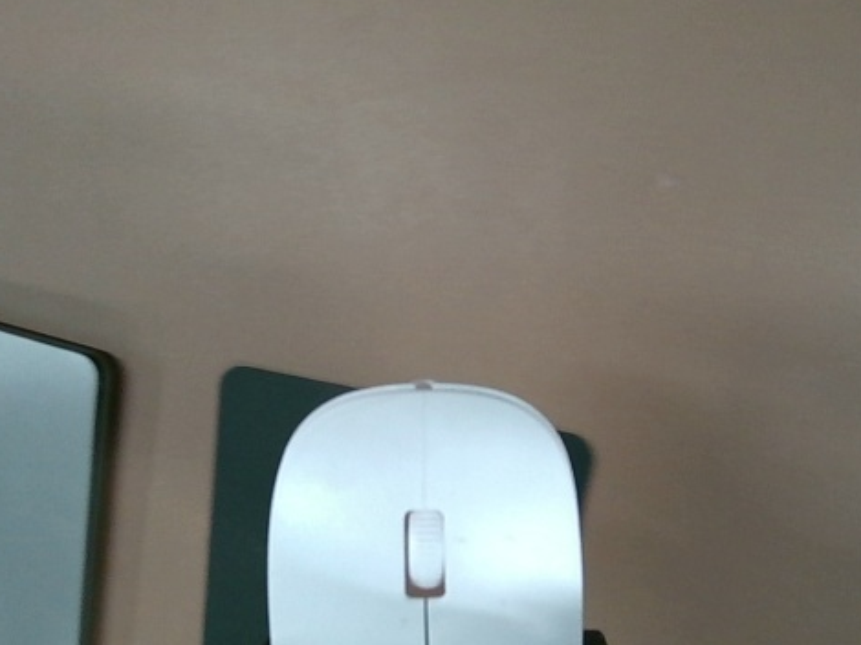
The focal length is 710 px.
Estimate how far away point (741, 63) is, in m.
0.247
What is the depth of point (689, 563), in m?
0.291
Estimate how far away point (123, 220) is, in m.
0.298
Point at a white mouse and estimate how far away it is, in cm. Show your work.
Pixel: (427, 585)
Edge pixels: (270, 616), (581, 616)
Size in pixels = 581 - 270 = 311 px
True size ≈ 5.6 cm
Depth = focal length × true size / size in pixels = 710 × 5.6 / 311 = 12.8 cm
